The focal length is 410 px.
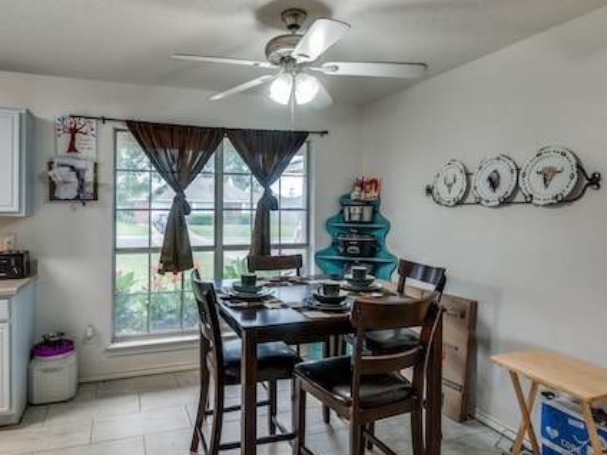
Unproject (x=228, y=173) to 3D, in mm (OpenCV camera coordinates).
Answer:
(-731, -516, 3845)

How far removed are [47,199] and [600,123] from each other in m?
3.75

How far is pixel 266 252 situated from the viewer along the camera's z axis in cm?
385

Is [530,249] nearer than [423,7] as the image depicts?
No

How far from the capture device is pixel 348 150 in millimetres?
4284

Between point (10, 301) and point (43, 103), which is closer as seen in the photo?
point (10, 301)

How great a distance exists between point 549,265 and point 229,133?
2.60m

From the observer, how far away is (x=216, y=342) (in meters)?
2.04

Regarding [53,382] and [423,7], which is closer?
[423,7]

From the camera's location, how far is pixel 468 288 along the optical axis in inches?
123

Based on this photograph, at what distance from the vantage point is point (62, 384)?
2.93 meters

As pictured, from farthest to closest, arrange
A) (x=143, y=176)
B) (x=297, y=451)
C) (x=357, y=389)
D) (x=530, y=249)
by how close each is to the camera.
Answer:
(x=143, y=176) > (x=530, y=249) > (x=297, y=451) > (x=357, y=389)

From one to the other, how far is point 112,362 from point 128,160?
1.75 metres

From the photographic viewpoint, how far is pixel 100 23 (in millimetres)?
2260

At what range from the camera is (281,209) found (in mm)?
4120

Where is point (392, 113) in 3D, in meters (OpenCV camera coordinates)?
(0.81, -1.07, 3.91)

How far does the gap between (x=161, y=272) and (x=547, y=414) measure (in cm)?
286

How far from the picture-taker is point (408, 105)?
3.71 meters

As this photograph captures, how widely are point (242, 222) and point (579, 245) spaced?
102 inches

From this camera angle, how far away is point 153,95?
3.43 meters

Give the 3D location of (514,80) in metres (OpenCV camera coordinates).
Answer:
(1.35, -0.96, 2.81)

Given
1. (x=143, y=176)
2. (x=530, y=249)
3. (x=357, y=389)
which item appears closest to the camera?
(x=357, y=389)

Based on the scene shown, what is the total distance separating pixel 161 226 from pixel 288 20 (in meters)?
2.16
